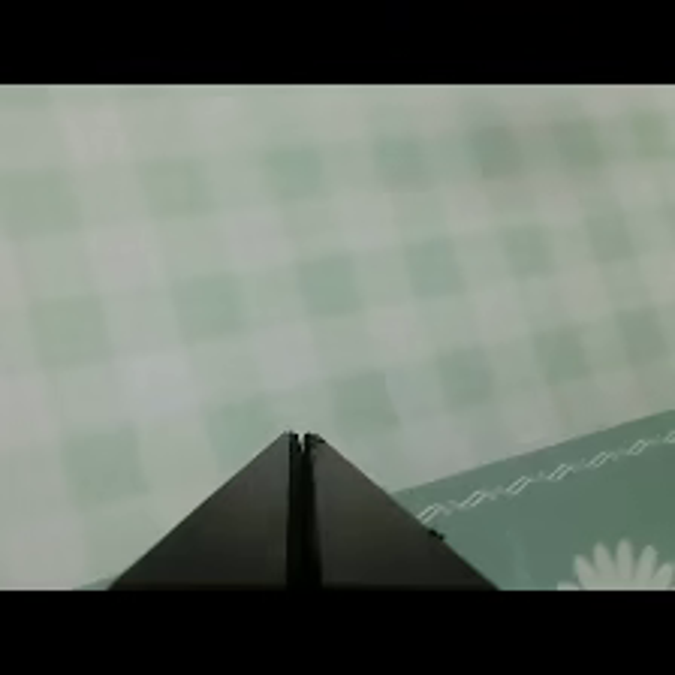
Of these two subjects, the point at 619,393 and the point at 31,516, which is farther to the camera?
the point at 619,393

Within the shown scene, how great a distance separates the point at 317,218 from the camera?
0.46m

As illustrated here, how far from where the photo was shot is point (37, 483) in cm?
37.6

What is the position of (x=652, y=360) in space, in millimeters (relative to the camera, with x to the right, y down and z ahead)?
(250, 8, 536)

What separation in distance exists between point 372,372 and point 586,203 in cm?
22.9

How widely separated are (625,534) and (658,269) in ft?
0.67

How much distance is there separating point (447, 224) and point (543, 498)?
19.5cm

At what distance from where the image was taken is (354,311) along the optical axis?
0.46 m

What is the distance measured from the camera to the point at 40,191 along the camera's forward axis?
1.313ft

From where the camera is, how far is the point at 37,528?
1.221 ft

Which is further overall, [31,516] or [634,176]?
[634,176]

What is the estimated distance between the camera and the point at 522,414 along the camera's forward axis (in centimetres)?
48.7

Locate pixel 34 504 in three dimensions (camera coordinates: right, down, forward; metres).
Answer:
(-0.145, 0.080, 0.374)

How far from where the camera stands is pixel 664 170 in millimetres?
581

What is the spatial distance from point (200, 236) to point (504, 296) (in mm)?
214

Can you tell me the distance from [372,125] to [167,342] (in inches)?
8.13

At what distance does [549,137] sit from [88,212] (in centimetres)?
34.5

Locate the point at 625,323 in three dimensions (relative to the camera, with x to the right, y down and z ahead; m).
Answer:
(0.229, -0.019, 0.535)

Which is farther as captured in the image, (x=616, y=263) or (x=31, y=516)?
(x=616, y=263)

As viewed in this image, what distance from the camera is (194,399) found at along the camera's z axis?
41.2 cm

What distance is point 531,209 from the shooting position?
0.53 m
